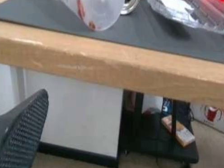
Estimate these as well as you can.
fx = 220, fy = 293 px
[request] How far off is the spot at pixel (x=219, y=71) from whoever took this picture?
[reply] 202 millimeters.
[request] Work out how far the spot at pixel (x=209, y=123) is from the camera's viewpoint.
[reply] 1412 millimeters.
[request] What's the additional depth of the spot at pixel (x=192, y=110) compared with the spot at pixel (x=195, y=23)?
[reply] 1209 millimeters.
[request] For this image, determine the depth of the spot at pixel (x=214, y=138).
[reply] 1342 millimeters.
